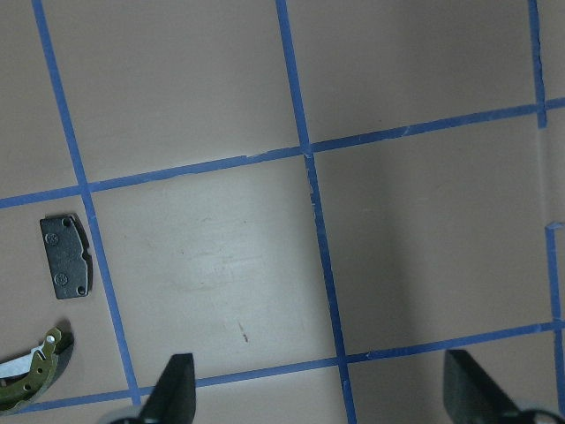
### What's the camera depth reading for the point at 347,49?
In this image, the depth of the point at 347,49 is roughly 41.1 cm.

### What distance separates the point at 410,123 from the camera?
Along the camera's viewing axis, the point at 410,123 is 42.1 cm out.

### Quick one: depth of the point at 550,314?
The point at 550,314 appears at a camera distance of 45.0 cm.

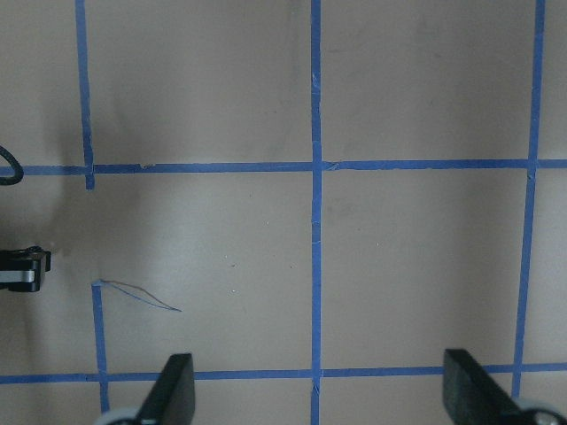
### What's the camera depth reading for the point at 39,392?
In this image, the depth of the point at 39,392 is roughly 47.6 cm.

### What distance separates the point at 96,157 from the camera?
Along the camera's viewing axis, the point at 96,157 is 44.3 cm out.

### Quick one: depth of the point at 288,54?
The point at 288,54 appears at a camera distance of 43.3 cm.

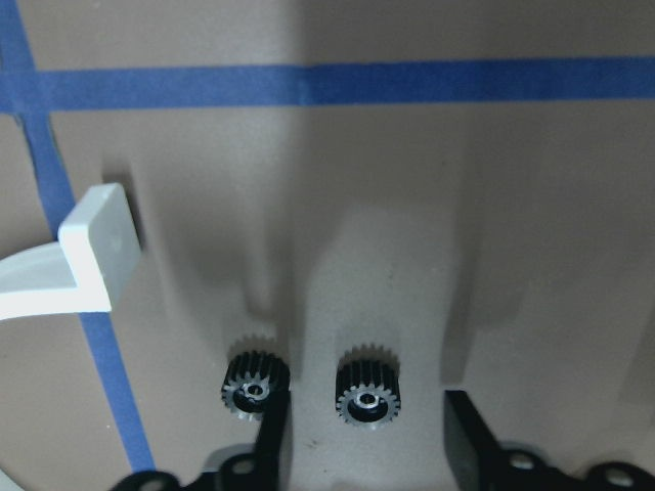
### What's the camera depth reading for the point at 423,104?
In this image, the depth of the point at 423,104 is roughly 12.0 cm.

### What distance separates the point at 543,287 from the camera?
Along the camera's viewing axis, the point at 543,287 is 14.4 cm out.

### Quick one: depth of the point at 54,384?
The point at 54,384 appears at a camera distance of 16.8 cm.

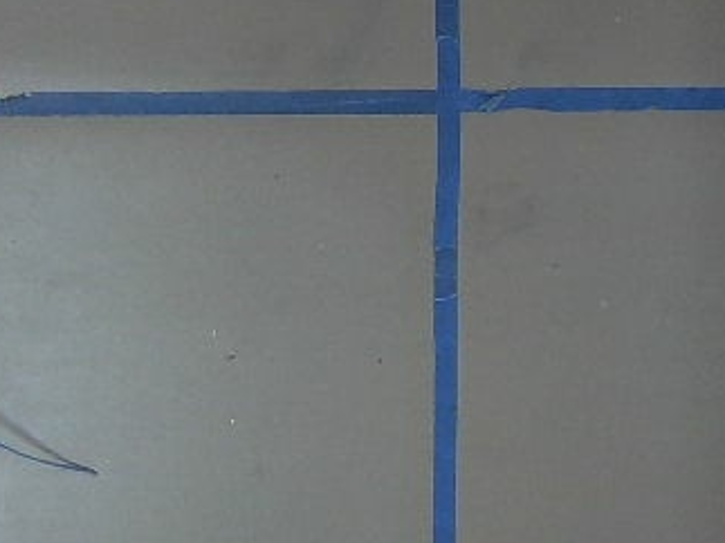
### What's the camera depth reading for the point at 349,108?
In this image, the depth of the point at 349,108 is roughly 44.0 cm.

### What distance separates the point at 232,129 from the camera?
Along the camera's viewing axis, the point at 232,129 is 44.0 cm out.

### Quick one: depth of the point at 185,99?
The point at 185,99 appears at a camera distance of 43.8 cm.

